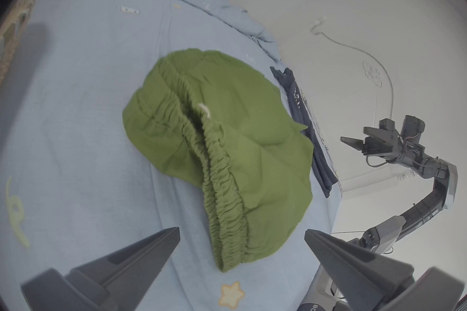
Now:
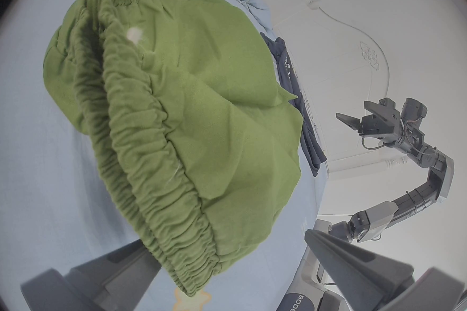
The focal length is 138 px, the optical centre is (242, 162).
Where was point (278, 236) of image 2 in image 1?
[294, 250]
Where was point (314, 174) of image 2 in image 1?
[326, 196]
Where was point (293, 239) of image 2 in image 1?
[307, 254]
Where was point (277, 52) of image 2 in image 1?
[287, 84]
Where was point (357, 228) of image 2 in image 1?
[368, 244]
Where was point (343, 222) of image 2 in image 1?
[355, 239]
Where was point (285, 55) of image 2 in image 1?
[293, 86]
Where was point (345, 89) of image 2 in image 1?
[352, 110]
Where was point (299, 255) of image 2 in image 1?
[314, 270]
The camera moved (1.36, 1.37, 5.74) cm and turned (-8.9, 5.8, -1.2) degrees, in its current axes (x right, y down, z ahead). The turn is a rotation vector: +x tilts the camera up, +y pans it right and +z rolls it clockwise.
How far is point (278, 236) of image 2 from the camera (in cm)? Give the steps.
In image 1: (294, 250)
Lens distortion: too large to triangulate
Depth by eye ~ 20.4 cm
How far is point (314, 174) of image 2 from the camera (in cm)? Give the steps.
In image 1: (326, 196)
Lens distortion: too large to triangulate
Depth by eye ~ 47.0 cm
